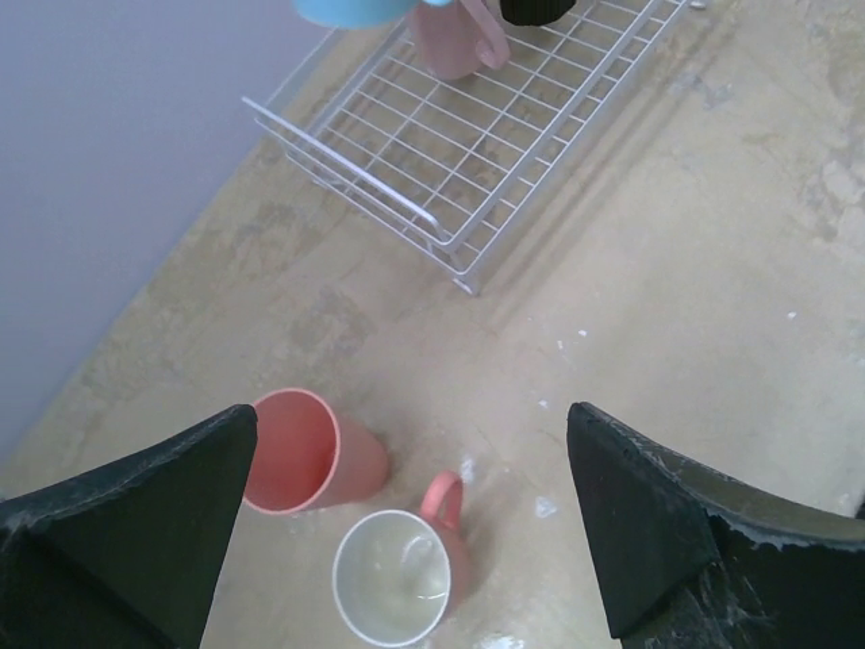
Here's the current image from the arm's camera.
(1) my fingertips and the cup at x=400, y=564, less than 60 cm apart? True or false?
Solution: True
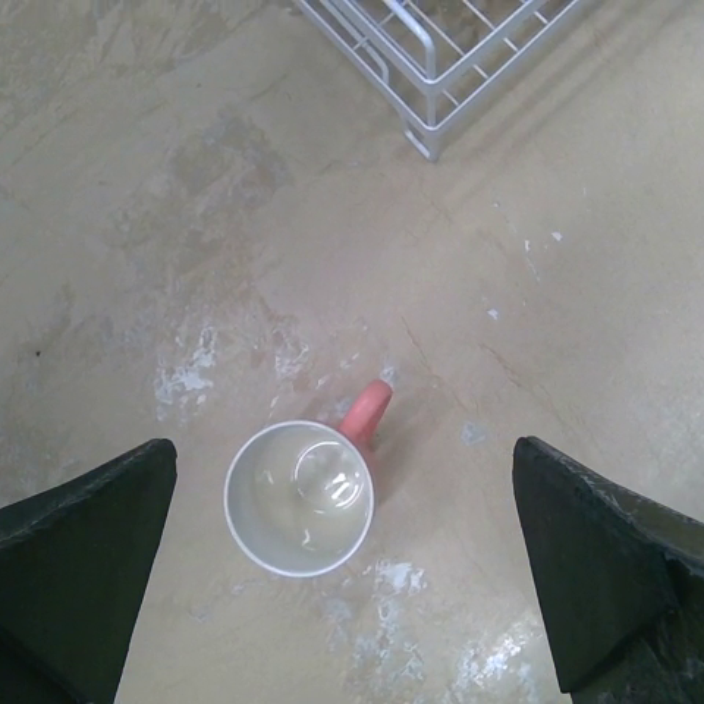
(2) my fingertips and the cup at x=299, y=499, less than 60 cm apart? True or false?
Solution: True
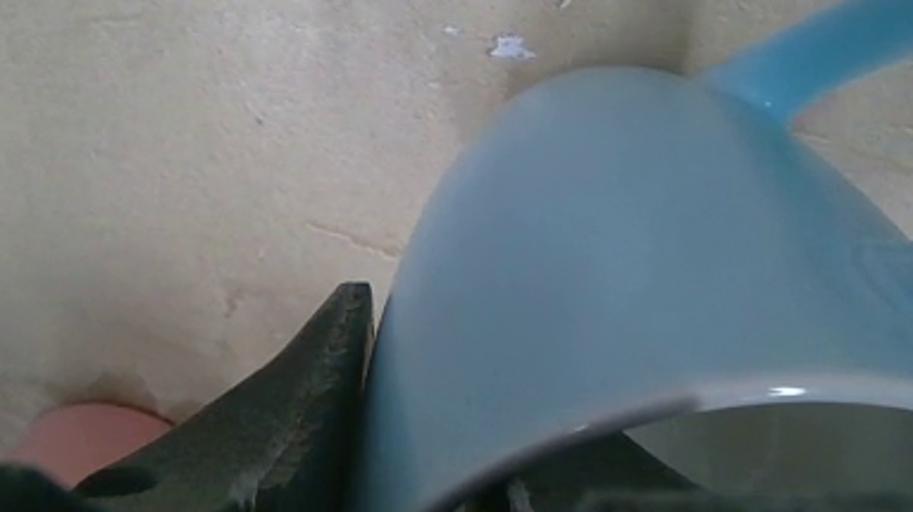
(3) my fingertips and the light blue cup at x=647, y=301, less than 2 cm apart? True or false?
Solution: False
